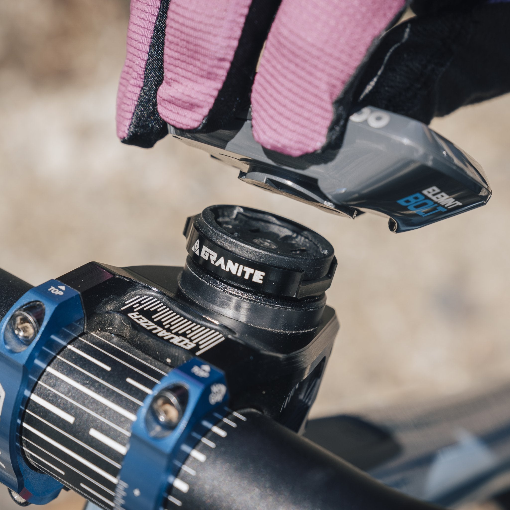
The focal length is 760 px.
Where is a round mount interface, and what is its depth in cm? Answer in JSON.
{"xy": [260, 251], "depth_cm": 16.9}
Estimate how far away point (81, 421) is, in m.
0.15
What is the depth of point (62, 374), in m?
0.15
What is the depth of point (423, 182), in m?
0.15
